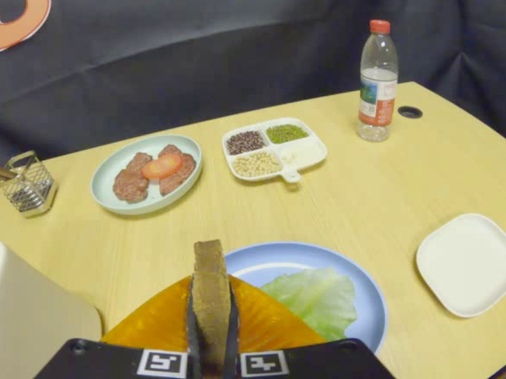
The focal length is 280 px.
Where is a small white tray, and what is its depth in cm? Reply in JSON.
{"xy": [304, 151], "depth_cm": 44.4}
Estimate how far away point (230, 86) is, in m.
0.711
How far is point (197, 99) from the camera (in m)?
0.717
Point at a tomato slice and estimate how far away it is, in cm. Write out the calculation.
Location: (162, 166)
Endpoints: (143, 175), (182, 158)
Apparent span = √((182 − 143)² + (175 − 158)²) = 43 px
True span ≈ 7.4 cm
Distance = focal length × true span ÷ apparent span = 280 × 7.4 ÷ 43 = 48.2 cm
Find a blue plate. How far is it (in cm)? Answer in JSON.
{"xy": [262, 261], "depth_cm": 28.2}
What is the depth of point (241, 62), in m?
0.683
